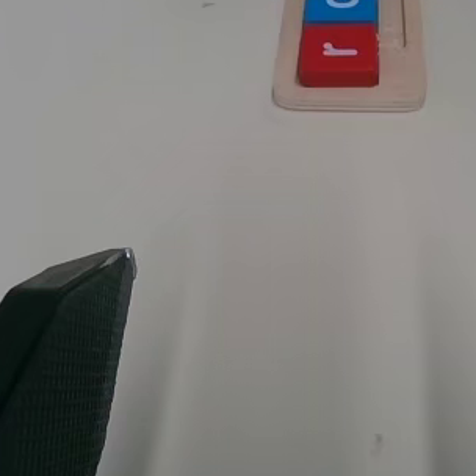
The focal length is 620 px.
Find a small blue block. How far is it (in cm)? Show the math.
Position in the image: (332, 0)
Edge pixels: (306, 3), (376, 3)
Apparent size = 376 - 306 = 70 px
True size ~ 3.0 cm
Distance from the camera = focal length * true size / apparent size = 620 * 3.0 / 70 = 26.6 cm
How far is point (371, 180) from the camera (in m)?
0.211
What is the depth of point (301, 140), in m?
0.225
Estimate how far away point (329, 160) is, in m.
0.217
